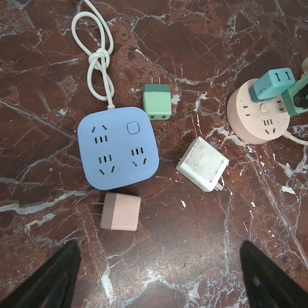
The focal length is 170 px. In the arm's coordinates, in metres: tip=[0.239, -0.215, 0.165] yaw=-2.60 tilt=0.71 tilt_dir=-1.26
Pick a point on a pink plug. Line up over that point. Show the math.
Pink plug: at (120, 212)
Spot straight below the gripper: (139, 220)
Offset right in the image: about -0.024 m
Offset up in the image: about 0.010 m
Image right, in the arm's axes = (cos(yaw), sin(yaw)) = (cos(-2.60), sin(-2.60)) = (-0.857, -0.516)
Image up, in the arm's axes = (-sin(yaw), cos(yaw)) = (0.516, -0.857)
Move = offset right * image right + offset up * image up = -0.024 * (-0.857, -0.516) + 0.010 * (0.516, -0.857) = (0.026, 0.004) m
Goal = tip + move = (0.239, -0.215) + (0.026, 0.004) = (0.265, -0.211) m
Distance to move = sqrt(0.026^2 + 0.004^2) = 0.026 m
Already lined up (within 0.02 m)? 0.026 >= 0.02, so no
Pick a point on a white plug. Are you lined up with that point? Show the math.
White plug: at (202, 163)
Spot straight below the gripper: (139, 220)
Offset right in the image: about 0.086 m
Offset up in the image: about 0.070 m
Image right, in the arm's axes = (cos(yaw), sin(yaw)) = (cos(-2.60), sin(-2.60)) = (-0.857, -0.516)
Image up, in the arm's axes = (-sin(yaw), cos(yaw)) = (0.516, -0.857)
Move = offset right * image right + offset up * image up = 0.086 * (-0.857, -0.516) + 0.070 * (0.516, -0.857) = (-0.038, -0.104) m
Goal = tip + move = (0.239, -0.215) + (-0.038, -0.104) = (0.201, -0.319) m
Distance to move = sqrt((-0.038)^2 + (-0.104)^2) = 0.111 m
Lined up (within 0.02 m)? 0.111 >= 0.02, so no
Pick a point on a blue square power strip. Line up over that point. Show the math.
Blue square power strip: at (118, 148)
Spot straight below the gripper: (139, 220)
Offset right in the image: about -0.030 m
Offset up in the image: about 0.087 m
Image right, in the arm's axes = (cos(yaw), sin(yaw)) = (cos(-2.60), sin(-2.60)) = (-0.857, -0.516)
Image up, in the arm's axes = (-sin(yaw), cos(yaw)) = (0.516, -0.857)
Move = offset right * image right + offset up * image up = -0.030 * (-0.857, -0.516) + 0.087 * (0.516, -0.857) = (0.071, -0.059) m
Goal = tip + move = (0.239, -0.215) + (0.071, -0.059) = (0.310, -0.274) m
Distance to move = sqrt(0.071^2 + (-0.059)^2) = 0.092 m
Already lined up (within 0.02 m)? 0.092 >= 0.02, so no
